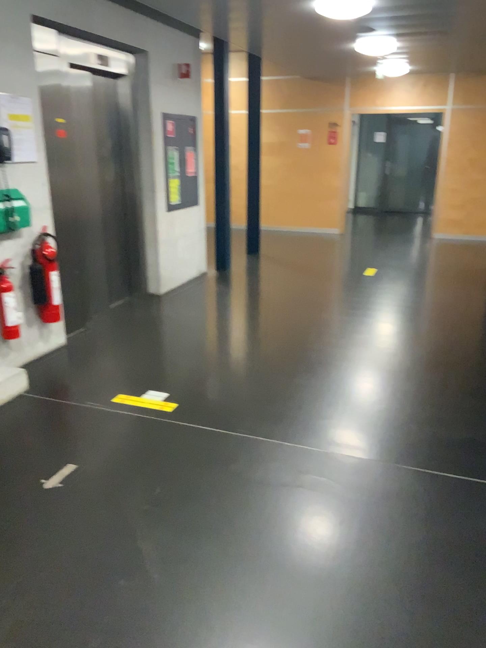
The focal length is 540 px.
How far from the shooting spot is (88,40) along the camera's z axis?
410 cm

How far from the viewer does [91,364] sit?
3.78 m

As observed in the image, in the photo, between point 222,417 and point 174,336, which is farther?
point 174,336

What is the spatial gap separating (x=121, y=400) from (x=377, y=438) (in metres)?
1.51

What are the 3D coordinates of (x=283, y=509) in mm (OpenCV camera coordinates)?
(177, 819, 2303)

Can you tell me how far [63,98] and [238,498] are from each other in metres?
3.49

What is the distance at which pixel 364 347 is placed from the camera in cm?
415

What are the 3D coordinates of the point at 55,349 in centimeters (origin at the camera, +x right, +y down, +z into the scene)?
(-138, 24, 399)

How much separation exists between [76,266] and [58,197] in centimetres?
60

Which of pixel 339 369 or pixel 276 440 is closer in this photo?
pixel 276 440

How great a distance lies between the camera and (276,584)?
190cm

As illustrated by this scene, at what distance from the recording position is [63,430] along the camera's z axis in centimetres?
294

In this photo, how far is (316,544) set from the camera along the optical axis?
2.10 m

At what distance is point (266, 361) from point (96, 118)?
2.62 m

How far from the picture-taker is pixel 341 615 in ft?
5.81

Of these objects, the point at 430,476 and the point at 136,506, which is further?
the point at 430,476

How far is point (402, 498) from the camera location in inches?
93.6

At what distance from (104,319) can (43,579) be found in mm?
2998

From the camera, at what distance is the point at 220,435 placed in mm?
2906

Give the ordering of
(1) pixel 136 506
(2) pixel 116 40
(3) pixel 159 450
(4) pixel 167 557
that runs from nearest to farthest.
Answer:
(4) pixel 167 557 < (1) pixel 136 506 < (3) pixel 159 450 < (2) pixel 116 40

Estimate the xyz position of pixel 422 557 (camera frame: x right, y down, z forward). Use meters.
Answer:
(0.68, 0.91, 2.05)

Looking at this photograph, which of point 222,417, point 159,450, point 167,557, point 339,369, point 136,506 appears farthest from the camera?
point 339,369

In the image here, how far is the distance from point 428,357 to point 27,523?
114 inches
